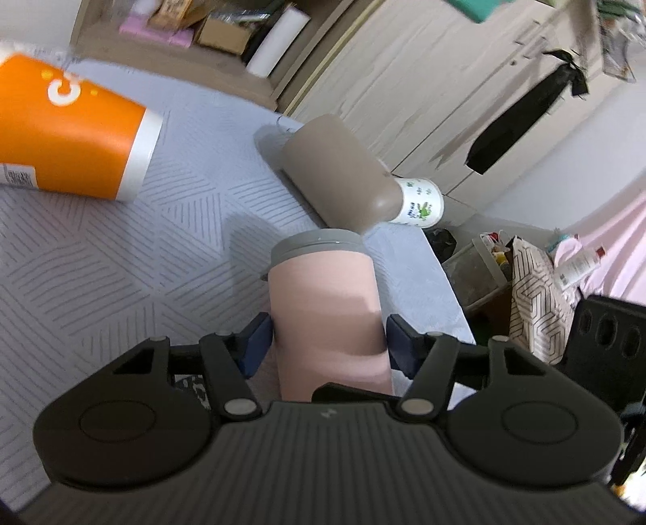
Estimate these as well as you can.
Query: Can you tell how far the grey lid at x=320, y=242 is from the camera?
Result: approx. 14.9cm
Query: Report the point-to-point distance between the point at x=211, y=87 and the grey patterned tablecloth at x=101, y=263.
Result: approx. 50.3cm
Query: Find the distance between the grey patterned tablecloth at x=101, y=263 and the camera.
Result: approx. 13.5cm
